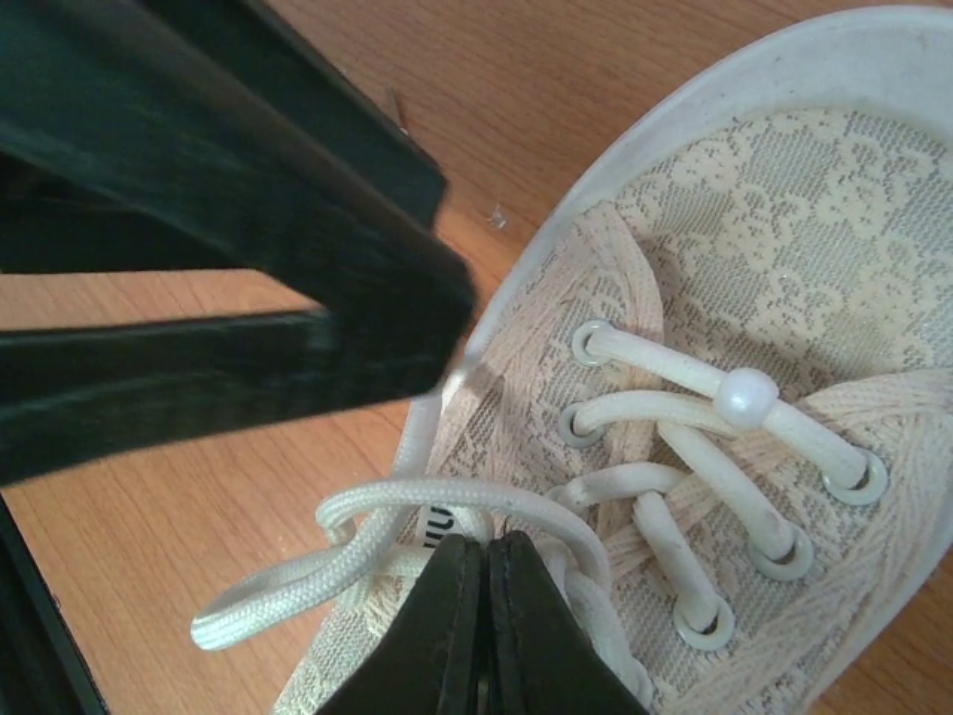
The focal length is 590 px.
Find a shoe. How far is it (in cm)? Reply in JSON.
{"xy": [700, 391], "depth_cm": 9.4}
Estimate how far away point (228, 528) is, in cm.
18.8
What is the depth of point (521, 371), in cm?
11.3
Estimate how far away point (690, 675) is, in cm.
8.4
